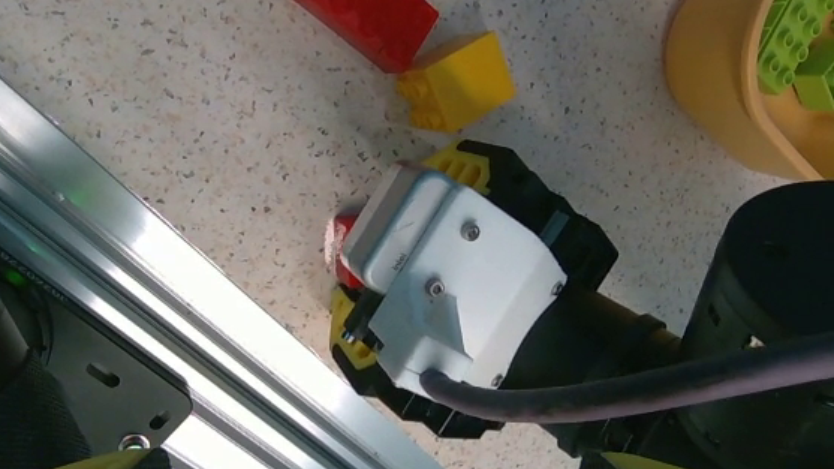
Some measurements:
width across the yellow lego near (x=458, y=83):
4.7 centimetres
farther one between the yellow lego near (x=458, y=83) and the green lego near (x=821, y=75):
the green lego
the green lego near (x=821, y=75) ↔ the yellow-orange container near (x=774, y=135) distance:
10.3 centimetres
